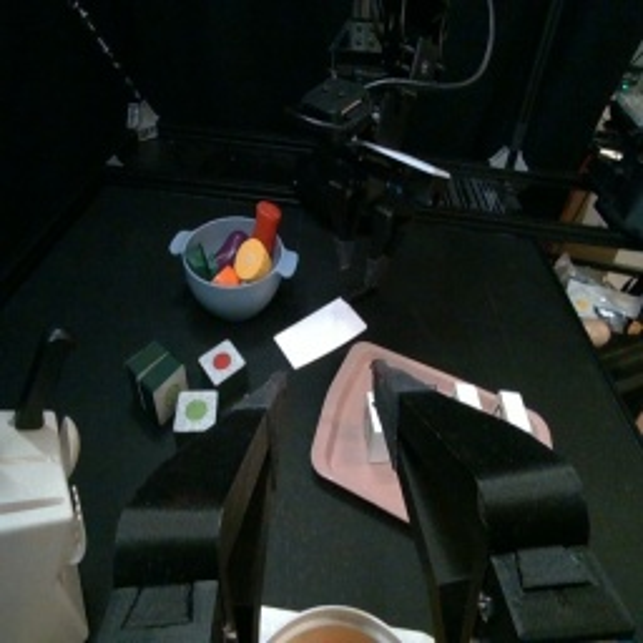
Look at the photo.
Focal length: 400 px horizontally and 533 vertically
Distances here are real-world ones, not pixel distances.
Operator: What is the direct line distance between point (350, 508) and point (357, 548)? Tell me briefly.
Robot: About 2.9cm.
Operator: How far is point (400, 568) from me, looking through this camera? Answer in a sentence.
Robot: That's 34.2cm.
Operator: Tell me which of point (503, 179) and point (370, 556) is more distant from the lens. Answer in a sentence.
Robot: Point (503, 179) is the farther one.
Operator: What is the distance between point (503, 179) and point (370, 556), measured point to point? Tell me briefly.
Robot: Straight line: 71.7cm.
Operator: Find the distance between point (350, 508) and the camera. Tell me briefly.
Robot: Somewhere near 37.2cm.
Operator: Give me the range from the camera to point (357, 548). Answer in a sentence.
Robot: It's roughly 35.1cm from the lens.
